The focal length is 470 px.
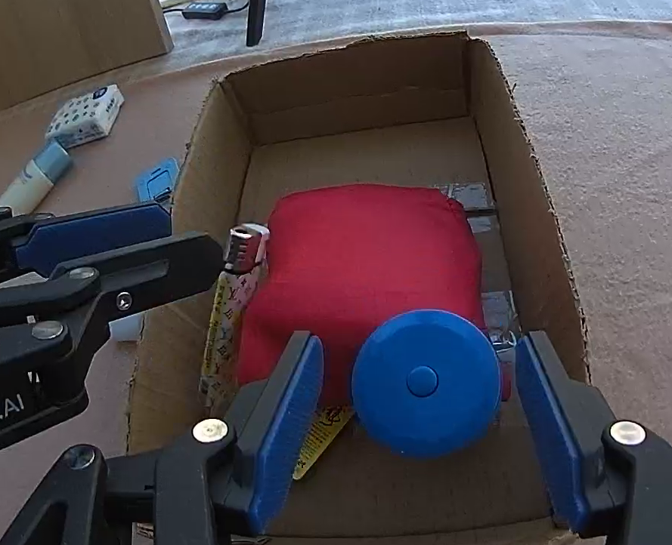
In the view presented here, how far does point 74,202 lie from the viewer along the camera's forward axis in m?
0.349

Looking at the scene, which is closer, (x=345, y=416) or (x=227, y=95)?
(x=345, y=416)

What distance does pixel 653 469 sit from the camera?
0.195 ft

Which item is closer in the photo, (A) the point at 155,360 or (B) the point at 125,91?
(A) the point at 155,360

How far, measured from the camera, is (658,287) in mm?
196

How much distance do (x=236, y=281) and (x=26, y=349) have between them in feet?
0.469

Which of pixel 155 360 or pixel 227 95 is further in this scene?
pixel 227 95

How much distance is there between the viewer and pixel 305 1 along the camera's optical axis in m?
0.429

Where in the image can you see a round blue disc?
[427,382]

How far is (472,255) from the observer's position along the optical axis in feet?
0.633

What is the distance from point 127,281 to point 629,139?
285mm

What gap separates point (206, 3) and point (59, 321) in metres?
0.510

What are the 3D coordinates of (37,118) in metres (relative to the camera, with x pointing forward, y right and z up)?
(0.464, -0.375, 0.171)

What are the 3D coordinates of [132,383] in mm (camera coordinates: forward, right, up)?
(173, -83, -45)

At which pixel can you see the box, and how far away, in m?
(537, 182), 0.175 m

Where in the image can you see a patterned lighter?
(238, 287)

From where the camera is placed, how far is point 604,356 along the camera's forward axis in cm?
18.9

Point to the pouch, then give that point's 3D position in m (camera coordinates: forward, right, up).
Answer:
[363, 257], at (0.187, 0.011, 0.006)

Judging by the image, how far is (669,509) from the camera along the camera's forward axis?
0.166ft

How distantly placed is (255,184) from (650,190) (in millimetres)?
243

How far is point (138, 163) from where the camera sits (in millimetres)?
348
